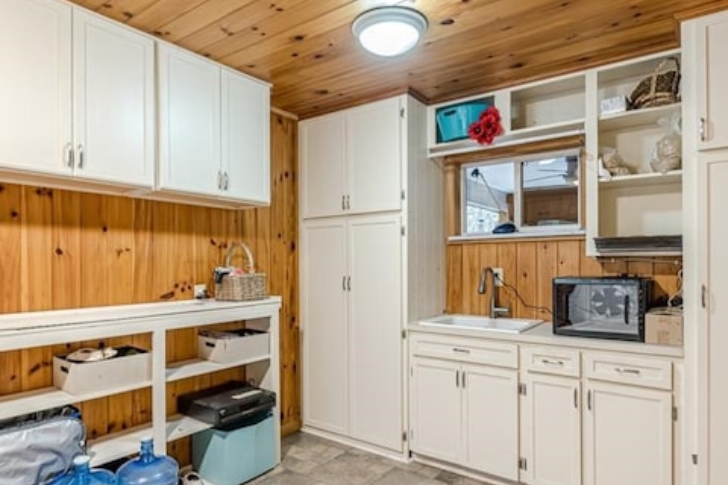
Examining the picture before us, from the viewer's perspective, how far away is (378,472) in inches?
117

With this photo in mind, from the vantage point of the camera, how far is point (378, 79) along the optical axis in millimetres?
3022

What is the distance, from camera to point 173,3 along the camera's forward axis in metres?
2.16

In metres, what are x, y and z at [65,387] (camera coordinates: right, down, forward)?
(-1.37, 0.66, 2.15)

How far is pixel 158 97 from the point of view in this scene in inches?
97.9

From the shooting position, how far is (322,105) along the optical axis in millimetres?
3522

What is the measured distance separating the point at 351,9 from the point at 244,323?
2.05m

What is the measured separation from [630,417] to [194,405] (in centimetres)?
232

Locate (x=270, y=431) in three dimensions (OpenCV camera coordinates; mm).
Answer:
(-587, 1186, 2968)

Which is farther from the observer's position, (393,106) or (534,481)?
(393,106)

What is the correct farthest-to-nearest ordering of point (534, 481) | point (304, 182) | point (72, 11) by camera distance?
point (304, 182), point (534, 481), point (72, 11)

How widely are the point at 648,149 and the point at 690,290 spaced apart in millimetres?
969

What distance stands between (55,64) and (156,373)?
1488 millimetres

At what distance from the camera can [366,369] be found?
3.33 metres

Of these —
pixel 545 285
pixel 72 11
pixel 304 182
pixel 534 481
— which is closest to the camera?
pixel 72 11

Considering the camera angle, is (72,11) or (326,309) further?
(326,309)

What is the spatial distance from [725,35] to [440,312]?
7.10 ft

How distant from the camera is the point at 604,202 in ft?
9.58

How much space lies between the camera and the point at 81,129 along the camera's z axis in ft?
7.05

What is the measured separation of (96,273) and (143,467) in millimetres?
1011

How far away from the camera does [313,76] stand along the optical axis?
9.83 feet

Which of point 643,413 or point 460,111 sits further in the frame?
point 460,111

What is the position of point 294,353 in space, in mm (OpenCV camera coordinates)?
(-536, 866, 3692)
